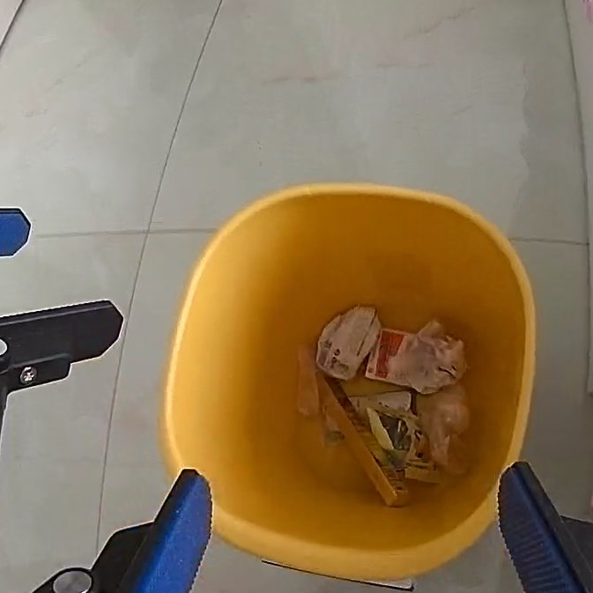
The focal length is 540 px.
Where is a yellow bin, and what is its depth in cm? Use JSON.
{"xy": [308, 252], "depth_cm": 39.9}
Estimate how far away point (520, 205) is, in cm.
70.0
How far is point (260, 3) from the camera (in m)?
0.893
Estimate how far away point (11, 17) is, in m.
1.098
